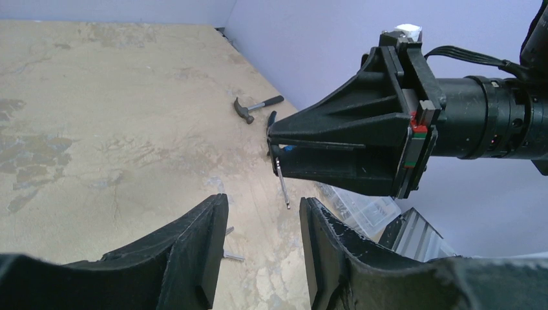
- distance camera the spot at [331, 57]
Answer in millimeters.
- Roughly 677 millimeters.
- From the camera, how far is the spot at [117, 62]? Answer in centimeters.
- Close to 51.2 centimeters.
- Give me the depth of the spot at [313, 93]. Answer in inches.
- Roughly 29.2 inches.
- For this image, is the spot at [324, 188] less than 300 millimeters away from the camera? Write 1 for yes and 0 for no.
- 0
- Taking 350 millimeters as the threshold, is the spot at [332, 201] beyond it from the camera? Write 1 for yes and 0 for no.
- 1
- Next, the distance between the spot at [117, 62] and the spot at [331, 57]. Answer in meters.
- Roughly 0.465 meters.
